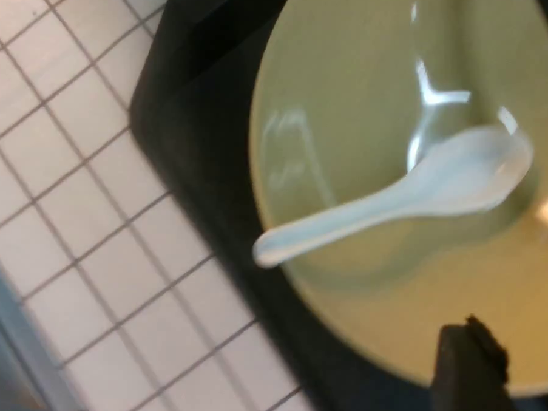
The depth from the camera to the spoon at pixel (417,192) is 0.288 m.
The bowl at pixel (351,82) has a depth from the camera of 0.294 m.
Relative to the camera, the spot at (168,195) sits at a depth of 0.342 m.
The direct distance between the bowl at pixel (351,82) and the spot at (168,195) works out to 0.130 m.
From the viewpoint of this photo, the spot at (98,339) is 0.339 m away.
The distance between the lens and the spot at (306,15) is 0.269 m.
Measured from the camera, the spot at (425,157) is 0.301 m away.
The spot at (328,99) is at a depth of 0.293 m.
